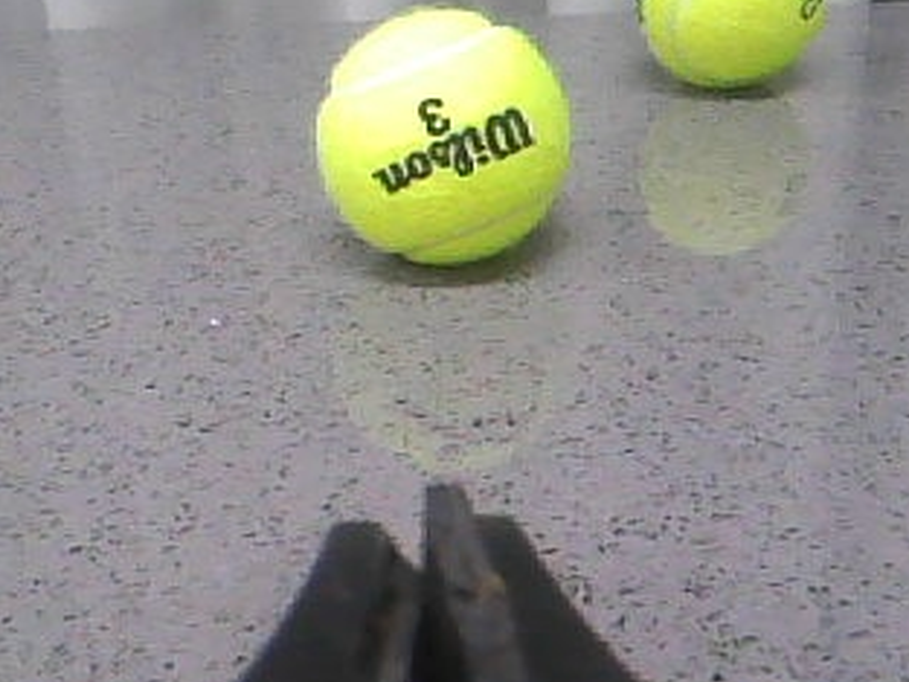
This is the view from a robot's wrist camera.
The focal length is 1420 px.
Give your best guess for how wide the ball at (x=442, y=120) is. Give it in m. No need to be exact. Just the number. 0.06
Estimate the distance from the camera to the ball at (x=442, y=120). Give it in m. No need to be exact. Just the number. 0.35
